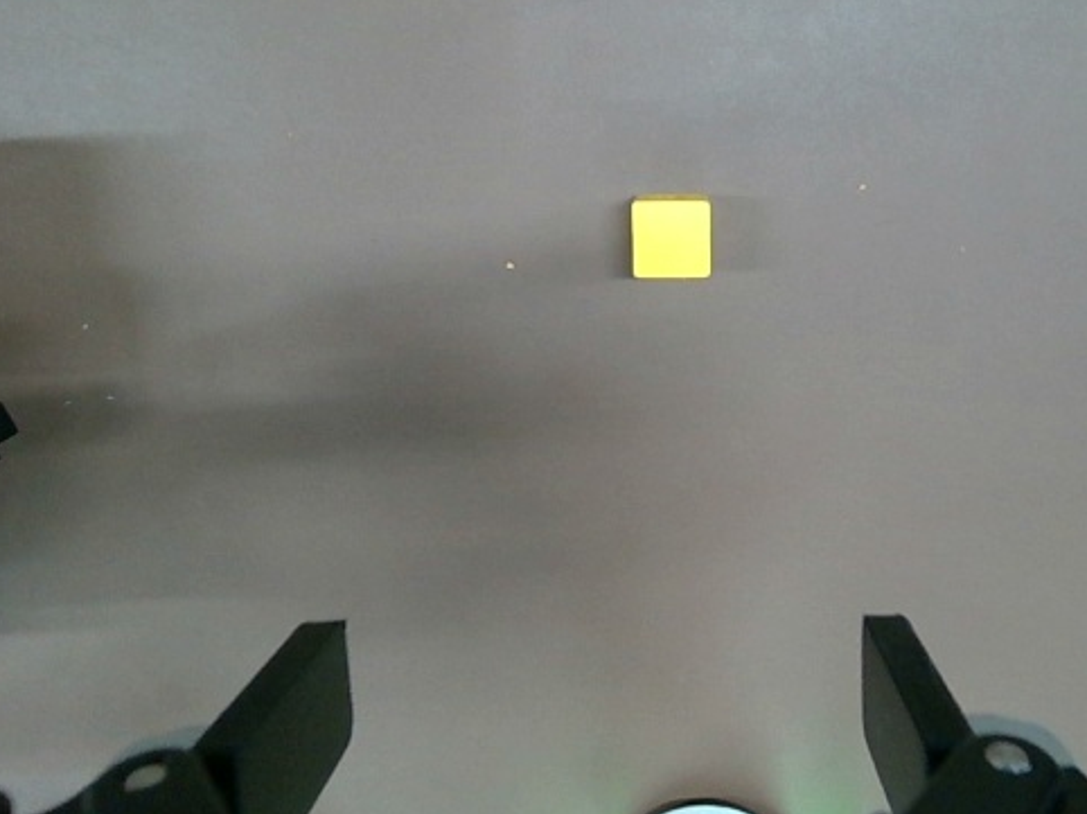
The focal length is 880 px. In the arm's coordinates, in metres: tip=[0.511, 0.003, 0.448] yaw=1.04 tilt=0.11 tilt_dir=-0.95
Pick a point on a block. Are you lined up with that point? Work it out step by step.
Block: at (670, 237)
Where the gripper would land: (668, 274)
Offset right in the image ≈ 0.002 m
Offset up in the image ≈ 0.023 m
Image right, in the arm's axes = (cos(yaw), sin(yaw)) = (cos(1.04), sin(1.04)) = (0.506, 0.862)
Image up, in the arm's axes = (-sin(yaw), cos(yaw)) = (-0.862, 0.506)
Move = offset right × image right + offset up × image up = 0.002 × (0.506, 0.862) + 0.023 × (-0.862, 0.506) = (-0.019, 0.013) m
Target = tip + move = (0.511, 0.003) + (-0.019, 0.013) = (0.492, 0.016) m
Distance to move = √((-0.019)² + 0.013²) = 0.023 m
Lined up (within 0.02 m)? 0.023 ≥ 0.02, so no
